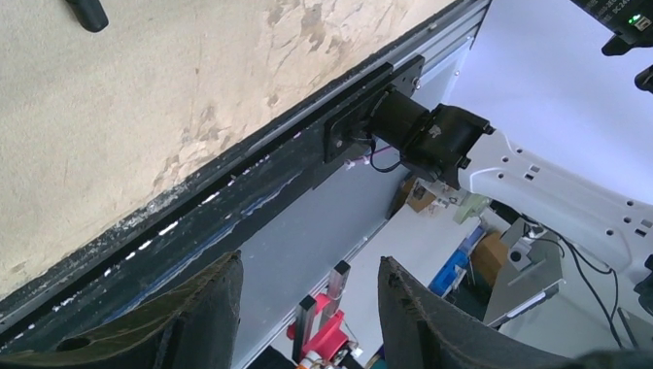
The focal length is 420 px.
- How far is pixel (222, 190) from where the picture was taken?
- The camera is 38.7cm from pixel (222, 190).
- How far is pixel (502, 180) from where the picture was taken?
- The camera is 43.2cm from pixel (502, 180).
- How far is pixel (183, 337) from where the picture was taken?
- The camera is 8.0cm from pixel (183, 337).
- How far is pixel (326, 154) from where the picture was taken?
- The camera is 50.7cm from pixel (326, 154).
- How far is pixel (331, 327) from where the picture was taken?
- The camera is 106.1cm from pixel (331, 327).
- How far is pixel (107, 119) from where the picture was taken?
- The camera is 24.8cm from pixel (107, 119).
